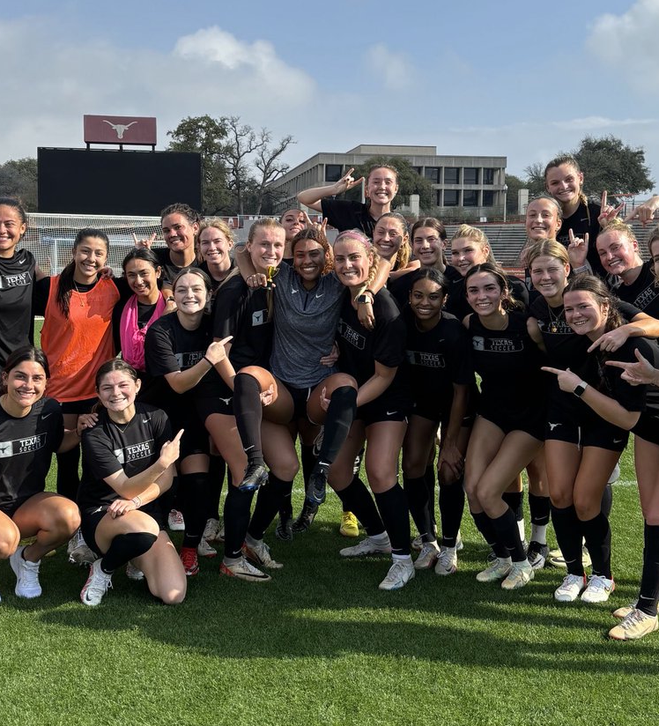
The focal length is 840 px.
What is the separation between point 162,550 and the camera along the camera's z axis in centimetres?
438

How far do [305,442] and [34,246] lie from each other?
17.1 meters

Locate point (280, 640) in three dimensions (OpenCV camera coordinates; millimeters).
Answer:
(-225, 1275, 3869)

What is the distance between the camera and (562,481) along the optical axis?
4265 mm

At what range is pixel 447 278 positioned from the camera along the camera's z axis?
525 cm

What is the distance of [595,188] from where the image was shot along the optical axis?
217ft

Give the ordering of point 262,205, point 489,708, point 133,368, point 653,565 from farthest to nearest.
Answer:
point 262,205, point 133,368, point 653,565, point 489,708

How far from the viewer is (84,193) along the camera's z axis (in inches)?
1113

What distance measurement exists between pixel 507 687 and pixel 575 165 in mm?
3635

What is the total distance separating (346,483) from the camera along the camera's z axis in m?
4.76

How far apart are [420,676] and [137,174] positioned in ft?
88.2

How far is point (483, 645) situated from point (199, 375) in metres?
1.98

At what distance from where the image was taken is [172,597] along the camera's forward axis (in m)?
4.28

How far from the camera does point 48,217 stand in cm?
2119

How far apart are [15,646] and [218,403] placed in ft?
5.15

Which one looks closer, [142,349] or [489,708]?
[489,708]

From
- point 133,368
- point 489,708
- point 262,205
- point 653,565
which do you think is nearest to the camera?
point 489,708

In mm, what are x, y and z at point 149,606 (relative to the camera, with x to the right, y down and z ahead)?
(-918, 1240, 4281)

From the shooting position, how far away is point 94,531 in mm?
4347

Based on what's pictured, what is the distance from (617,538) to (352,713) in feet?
9.21

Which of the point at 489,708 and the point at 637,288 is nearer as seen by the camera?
the point at 489,708

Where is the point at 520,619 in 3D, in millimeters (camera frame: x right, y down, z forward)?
(939, 1264, 4129)

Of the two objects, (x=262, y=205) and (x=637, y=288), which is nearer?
(x=637, y=288)
